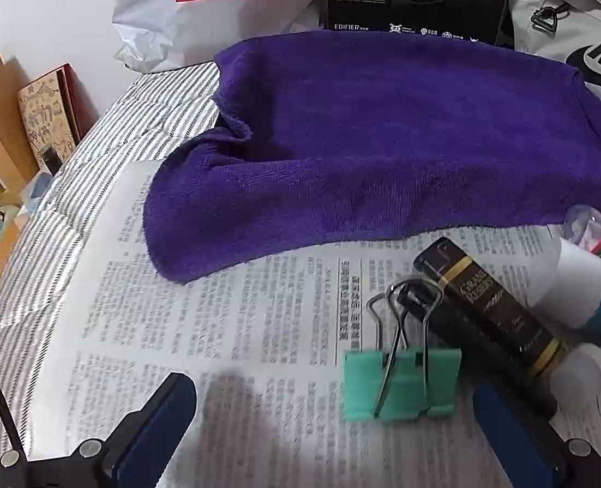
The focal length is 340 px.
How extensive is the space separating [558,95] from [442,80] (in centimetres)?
13.4

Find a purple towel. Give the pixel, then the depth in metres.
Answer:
[368, 148], 0.195 metres

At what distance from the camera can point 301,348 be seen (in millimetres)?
127

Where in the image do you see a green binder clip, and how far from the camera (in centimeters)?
(401, 382), 10.1 centimeters

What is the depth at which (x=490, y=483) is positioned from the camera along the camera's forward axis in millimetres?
82

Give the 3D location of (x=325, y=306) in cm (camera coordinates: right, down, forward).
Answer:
(1.1, 2.6, 13.8)

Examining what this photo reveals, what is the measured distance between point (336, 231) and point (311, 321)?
43mm

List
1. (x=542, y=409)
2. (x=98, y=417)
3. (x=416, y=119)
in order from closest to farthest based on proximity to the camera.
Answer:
1. (x=542, y=409)
2. (x=98, y=417)
3. (x=416, y=119)

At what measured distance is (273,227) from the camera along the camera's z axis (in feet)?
0.489

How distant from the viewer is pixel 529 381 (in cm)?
9.6

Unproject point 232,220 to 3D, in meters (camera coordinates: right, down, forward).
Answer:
(-0.030, -0.011, 0.143)

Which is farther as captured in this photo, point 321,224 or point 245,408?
point 321,224

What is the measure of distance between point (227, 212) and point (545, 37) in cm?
40.8

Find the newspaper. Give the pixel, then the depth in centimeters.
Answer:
[242,327], 13.5 centimeters

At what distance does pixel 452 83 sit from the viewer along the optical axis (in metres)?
0.253

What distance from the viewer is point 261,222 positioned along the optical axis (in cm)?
14.7

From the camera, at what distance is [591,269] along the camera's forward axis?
9.9cm

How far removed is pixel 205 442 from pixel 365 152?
0.171 meters

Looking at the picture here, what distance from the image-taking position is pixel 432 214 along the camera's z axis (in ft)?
0.487

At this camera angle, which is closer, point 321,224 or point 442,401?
point 442,401
